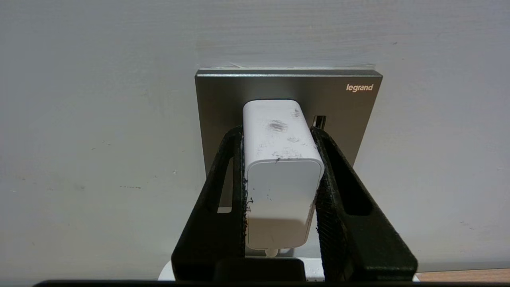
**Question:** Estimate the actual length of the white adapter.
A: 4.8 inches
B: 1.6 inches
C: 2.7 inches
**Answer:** C: 2.7 inches

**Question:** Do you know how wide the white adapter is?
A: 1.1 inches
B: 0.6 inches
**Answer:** A: 1.1 inches

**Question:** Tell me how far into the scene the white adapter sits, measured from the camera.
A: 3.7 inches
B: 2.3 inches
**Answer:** A: 3.7 inches

